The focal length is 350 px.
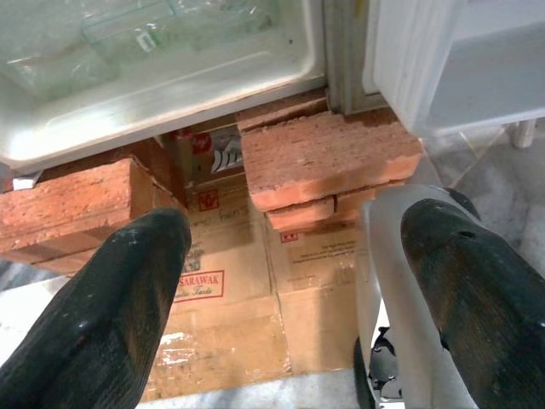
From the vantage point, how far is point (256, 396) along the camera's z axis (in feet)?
1.751

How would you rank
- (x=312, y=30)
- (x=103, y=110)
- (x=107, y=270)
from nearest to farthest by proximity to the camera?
(x=107, y=270), (x=312, y=30), (x=103, y=110)

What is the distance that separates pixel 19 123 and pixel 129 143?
140 millimetres

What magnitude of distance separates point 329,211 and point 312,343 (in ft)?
0.692

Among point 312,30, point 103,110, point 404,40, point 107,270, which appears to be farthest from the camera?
point 103,110

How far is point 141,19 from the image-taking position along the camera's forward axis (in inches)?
15.76

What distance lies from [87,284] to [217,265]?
0.566m

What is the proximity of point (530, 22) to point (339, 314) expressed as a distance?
0.431 m

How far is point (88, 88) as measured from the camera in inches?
17.94

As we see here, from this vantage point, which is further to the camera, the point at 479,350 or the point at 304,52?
the point at 304,52

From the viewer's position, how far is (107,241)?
0.071 m

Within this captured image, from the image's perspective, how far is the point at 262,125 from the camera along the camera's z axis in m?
0.461

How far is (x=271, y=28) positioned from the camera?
1.418 feet

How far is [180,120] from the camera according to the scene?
43.5 cm

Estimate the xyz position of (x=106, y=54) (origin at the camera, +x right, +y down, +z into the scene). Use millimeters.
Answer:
(-208, -189, 433)

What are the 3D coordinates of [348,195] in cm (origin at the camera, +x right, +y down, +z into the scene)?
(10.2, -1.3, 47.0)

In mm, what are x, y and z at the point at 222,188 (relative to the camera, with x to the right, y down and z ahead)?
(-96, -31, 662)

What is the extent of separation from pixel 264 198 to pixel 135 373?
37.0cm

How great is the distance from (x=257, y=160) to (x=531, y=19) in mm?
297

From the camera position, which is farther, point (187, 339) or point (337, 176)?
point (187, 339)

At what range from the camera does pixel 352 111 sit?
1.265 feet

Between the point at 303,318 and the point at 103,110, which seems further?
the point at 303,318

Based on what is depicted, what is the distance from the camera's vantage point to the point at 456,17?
0.191 metres
